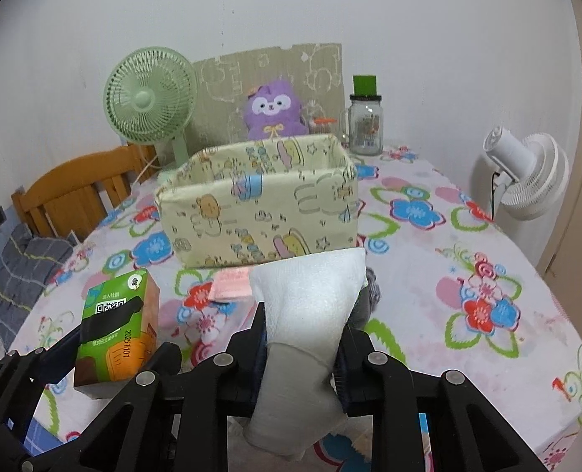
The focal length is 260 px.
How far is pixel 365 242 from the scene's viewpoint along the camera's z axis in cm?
28.4

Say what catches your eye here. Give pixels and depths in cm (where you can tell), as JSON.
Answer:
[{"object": "white fan", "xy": [522, 172]}, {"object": "pink cloth", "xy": [230, 285], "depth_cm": 24.2}, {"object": "floral tablecloth", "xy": [468, 260], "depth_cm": 23.6}, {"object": "basket", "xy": [259, 206], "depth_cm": 22.8}]

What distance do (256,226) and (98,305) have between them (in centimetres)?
15.6

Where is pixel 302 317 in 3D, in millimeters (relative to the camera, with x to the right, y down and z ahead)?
(4, 29, 88)

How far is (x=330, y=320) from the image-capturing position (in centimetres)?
8.6

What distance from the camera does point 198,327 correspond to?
0.691ft

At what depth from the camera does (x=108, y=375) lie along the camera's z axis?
0.086 metres

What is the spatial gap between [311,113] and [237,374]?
0.671 m

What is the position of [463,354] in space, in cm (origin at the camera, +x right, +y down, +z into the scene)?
(13.5, 9.2, 15.2)

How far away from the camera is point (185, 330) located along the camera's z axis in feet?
0.686

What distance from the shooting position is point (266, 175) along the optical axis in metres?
0.215

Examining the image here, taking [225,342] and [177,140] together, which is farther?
[177,140]

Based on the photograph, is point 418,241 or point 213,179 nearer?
point 418,241

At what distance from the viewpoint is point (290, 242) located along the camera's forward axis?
250mm

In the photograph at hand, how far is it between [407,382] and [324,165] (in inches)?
12.75

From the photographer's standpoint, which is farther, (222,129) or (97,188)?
(97,188)

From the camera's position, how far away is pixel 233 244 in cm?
25.3
